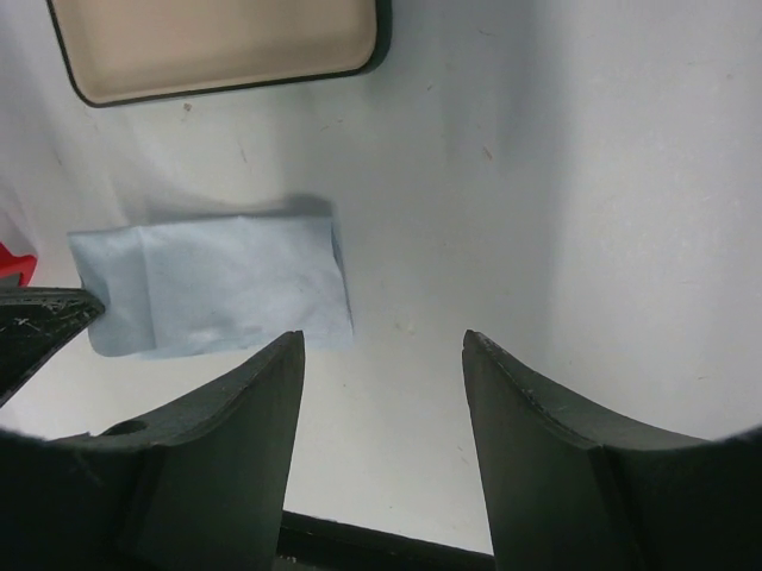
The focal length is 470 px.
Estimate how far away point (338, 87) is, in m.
0.189
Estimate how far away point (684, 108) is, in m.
0.149
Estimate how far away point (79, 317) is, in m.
0.215
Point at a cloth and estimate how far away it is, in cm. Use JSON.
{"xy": [216, 284], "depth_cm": 24.9}
